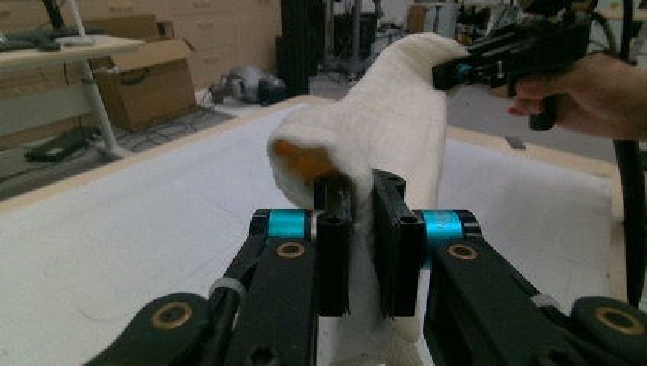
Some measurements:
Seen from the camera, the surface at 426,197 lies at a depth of 17 cm.
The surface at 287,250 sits 7 cm from the camera.
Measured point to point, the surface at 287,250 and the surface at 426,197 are 11 cm apart.
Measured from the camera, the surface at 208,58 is 290 cm away.
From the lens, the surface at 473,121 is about 247 cm away.
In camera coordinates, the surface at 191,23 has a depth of 269 cm.
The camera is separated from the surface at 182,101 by 243 cm.
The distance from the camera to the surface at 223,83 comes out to 261 cm.
